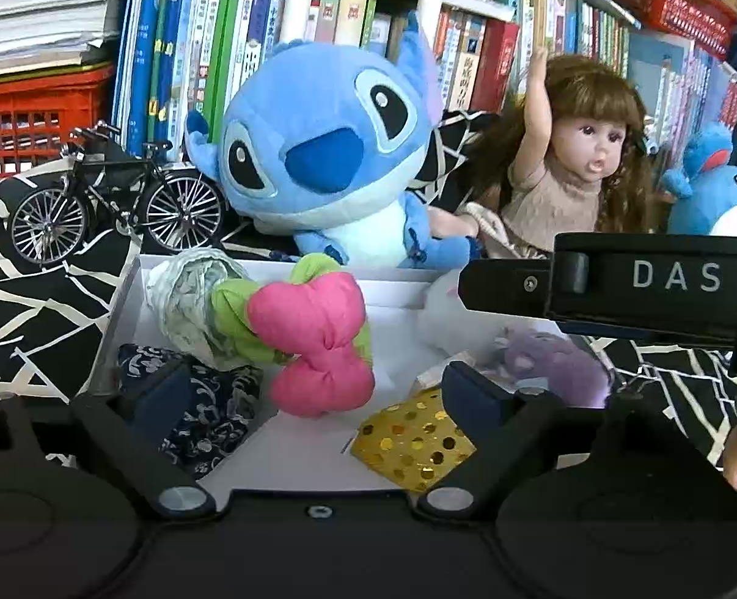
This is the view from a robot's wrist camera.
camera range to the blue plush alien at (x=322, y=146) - 0.25 m
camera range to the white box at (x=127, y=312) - 0.24 m
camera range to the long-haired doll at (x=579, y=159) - 0.35 m
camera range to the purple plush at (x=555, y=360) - 0.25 m
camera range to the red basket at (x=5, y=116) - 0.26 m
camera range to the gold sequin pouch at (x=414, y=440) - 0.21 m
